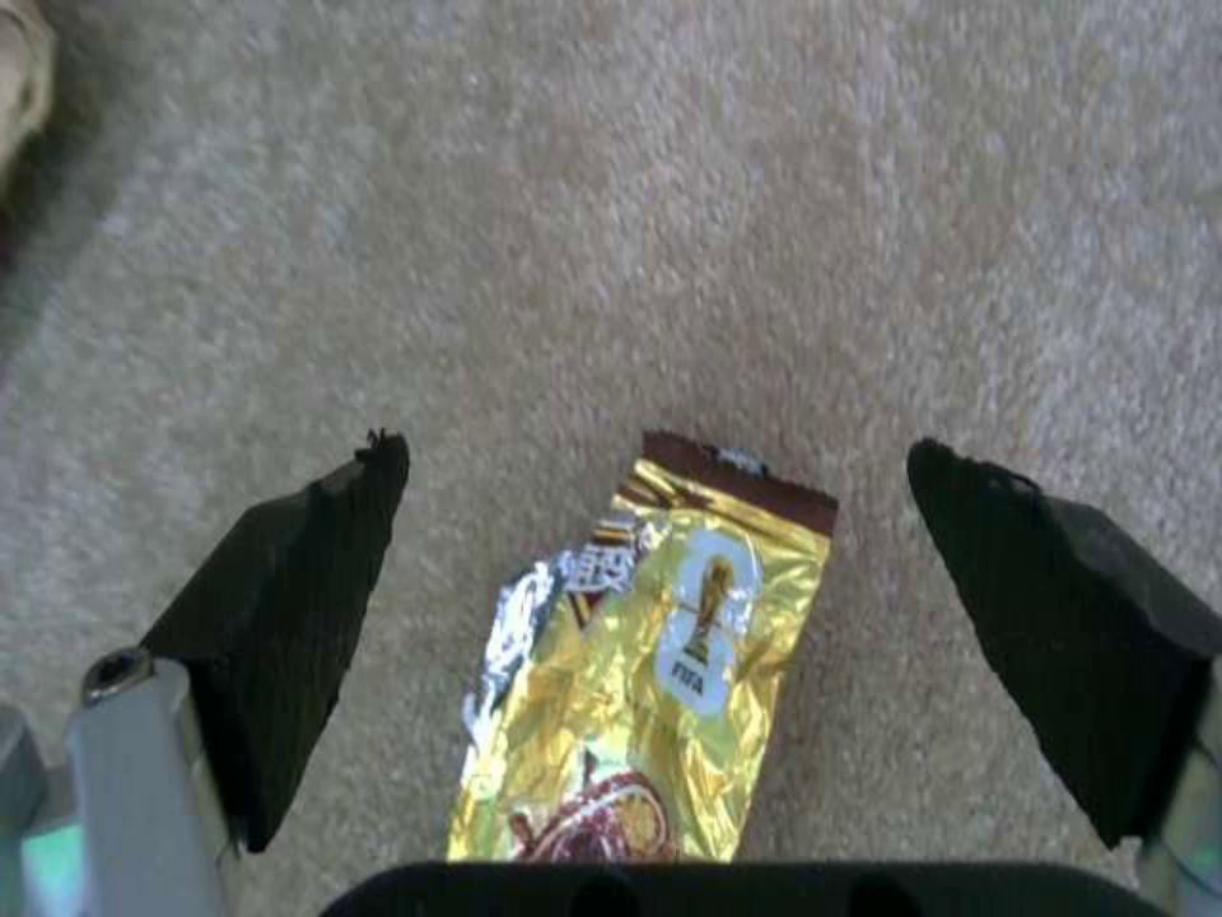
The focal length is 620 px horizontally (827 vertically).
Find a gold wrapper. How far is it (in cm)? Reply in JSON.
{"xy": [668, 645], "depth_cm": 15.5}
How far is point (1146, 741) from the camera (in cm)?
7.7
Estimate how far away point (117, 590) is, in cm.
17.7
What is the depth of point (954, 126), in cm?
18.5
